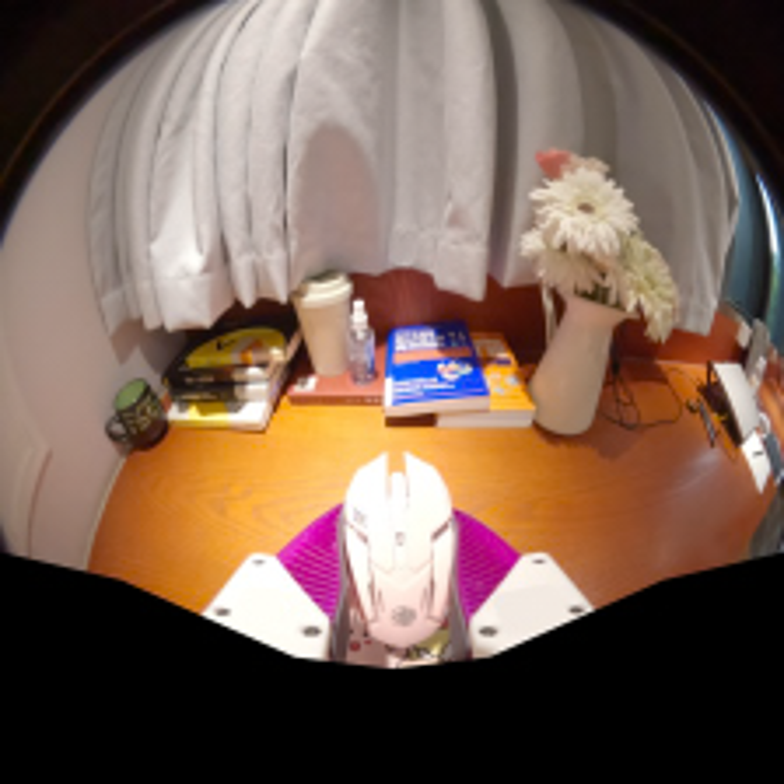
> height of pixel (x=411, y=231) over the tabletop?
approximately 9.3 inches
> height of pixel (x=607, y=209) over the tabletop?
approximately 13.0 inches
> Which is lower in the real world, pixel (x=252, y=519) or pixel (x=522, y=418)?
pixel (x=252, y=519)
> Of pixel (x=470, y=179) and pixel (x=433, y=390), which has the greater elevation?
pixel (x=470, y=179)
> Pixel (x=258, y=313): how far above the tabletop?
approximately 3.8 inches
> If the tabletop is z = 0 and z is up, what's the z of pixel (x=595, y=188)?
approximately 13.8 inches
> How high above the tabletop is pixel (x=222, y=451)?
approximately 0.0 inches
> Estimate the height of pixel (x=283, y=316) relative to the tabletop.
approximately 3.6 inches
